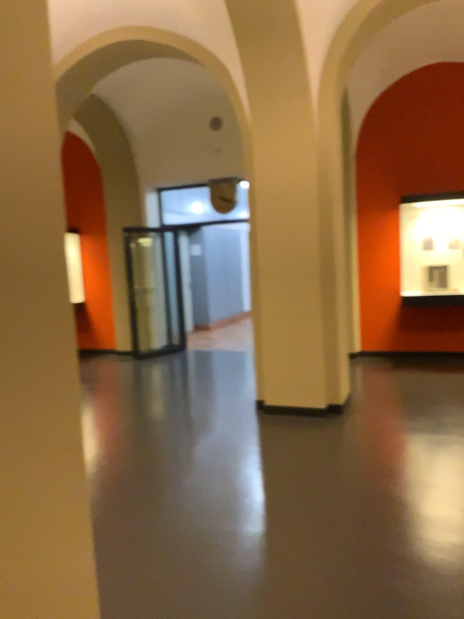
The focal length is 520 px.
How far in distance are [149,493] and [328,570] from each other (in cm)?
132

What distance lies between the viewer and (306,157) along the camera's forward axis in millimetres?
4508

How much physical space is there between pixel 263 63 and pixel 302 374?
106 inches

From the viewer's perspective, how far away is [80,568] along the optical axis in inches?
41.9

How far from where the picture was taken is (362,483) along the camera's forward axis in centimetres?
330

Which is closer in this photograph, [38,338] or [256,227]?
[38,338]

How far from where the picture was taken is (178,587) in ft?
7.72

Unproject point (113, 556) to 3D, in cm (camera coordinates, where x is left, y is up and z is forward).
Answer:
(59, -128, 265)

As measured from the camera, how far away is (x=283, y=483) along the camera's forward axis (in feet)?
11.0

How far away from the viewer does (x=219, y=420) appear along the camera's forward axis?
184 inches

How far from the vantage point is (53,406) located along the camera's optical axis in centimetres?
103

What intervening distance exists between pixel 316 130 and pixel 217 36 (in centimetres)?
113

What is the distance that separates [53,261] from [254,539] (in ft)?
7.21

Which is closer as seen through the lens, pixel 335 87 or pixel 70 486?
pixel 70 486

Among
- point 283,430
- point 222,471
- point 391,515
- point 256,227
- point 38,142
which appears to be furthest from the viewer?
point 256,227

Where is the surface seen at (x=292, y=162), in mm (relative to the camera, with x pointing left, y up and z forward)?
(-531, 1215, 4516)

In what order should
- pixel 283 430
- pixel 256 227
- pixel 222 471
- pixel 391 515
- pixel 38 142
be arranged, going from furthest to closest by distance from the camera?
pixel 256 227
pixel 283 430
pixel 222 471
pixel 391 515
pixel 38 142

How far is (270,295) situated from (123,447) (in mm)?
1799

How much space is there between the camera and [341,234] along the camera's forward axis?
14.9ft

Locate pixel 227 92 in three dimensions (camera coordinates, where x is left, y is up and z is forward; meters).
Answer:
(0.03, 1.82, 4.52)

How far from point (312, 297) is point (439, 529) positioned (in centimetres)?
234

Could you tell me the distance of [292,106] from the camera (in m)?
4.37
